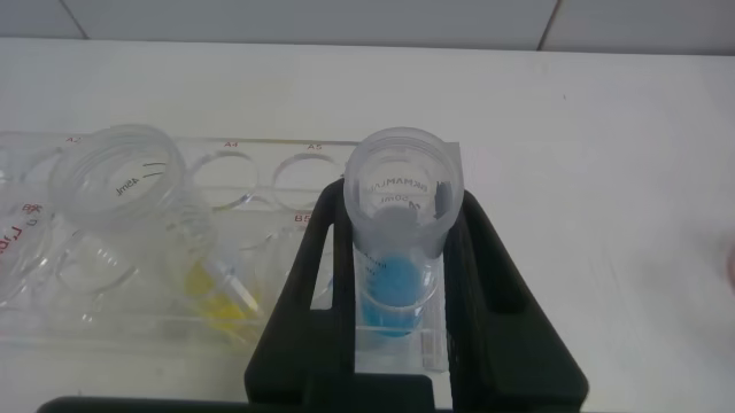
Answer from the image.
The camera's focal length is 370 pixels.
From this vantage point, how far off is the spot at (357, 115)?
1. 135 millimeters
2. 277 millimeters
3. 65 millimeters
2
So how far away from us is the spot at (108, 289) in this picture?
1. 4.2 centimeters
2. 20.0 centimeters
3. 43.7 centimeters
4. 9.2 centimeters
2
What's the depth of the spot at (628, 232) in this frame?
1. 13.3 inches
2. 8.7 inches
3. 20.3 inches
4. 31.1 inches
2
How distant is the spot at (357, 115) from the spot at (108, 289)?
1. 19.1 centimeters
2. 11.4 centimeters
1
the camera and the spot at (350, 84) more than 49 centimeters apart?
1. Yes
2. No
2
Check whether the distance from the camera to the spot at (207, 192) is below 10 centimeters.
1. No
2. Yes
1
